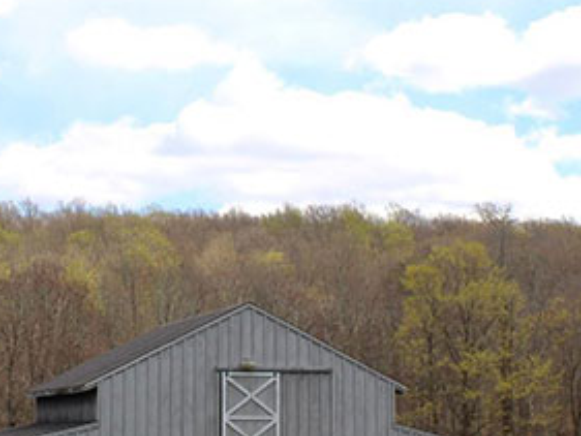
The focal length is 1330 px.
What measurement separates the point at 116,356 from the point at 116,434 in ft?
13.9

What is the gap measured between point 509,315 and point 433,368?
452cm

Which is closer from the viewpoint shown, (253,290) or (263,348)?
(263,348)

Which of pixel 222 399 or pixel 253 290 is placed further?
pixel 253 290

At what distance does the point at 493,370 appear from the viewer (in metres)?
62.4

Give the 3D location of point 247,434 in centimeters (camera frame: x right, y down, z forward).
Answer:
(-88, 435, 2663)

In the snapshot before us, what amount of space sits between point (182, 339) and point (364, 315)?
151 ft

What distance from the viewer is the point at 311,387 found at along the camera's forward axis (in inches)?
1084

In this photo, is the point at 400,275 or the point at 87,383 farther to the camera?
the point at 400,275

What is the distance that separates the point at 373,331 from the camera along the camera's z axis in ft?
233

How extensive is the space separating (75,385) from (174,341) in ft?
7.43

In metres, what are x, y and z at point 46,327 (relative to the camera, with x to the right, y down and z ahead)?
(-11.99, 5.39, 64.71)

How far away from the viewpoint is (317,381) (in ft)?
90.5

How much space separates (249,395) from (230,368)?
2.17 ft

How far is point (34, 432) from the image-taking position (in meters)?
28.6

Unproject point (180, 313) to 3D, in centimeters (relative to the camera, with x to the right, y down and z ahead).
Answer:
(-628, 545, 7571)

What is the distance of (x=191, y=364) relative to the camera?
26.8 m

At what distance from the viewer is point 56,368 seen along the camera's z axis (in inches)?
2501

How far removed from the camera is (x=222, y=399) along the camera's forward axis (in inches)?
1052

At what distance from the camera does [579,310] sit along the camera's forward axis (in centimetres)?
7032

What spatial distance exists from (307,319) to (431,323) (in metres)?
7.57
